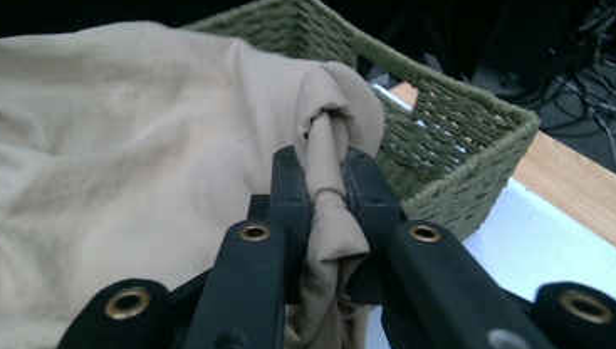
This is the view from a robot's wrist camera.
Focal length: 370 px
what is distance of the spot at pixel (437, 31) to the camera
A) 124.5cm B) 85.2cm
A
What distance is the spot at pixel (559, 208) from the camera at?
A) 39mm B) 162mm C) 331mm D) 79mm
C
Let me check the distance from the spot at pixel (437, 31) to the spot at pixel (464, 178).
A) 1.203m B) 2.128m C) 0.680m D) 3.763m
A
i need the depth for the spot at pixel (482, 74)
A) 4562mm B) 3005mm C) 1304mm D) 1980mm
C
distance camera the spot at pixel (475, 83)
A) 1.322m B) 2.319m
A
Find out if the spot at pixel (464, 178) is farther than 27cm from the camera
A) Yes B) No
B
